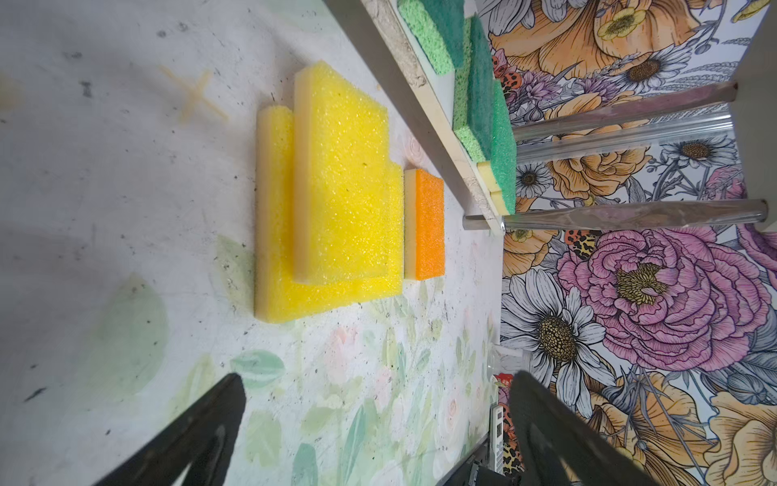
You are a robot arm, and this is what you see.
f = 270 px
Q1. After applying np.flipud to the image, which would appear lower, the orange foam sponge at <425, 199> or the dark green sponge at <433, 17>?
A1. the dark green sponge

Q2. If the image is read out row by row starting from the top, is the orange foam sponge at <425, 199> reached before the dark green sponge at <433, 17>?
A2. no

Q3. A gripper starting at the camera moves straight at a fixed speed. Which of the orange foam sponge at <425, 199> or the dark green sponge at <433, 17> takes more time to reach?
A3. the orange foam sponge

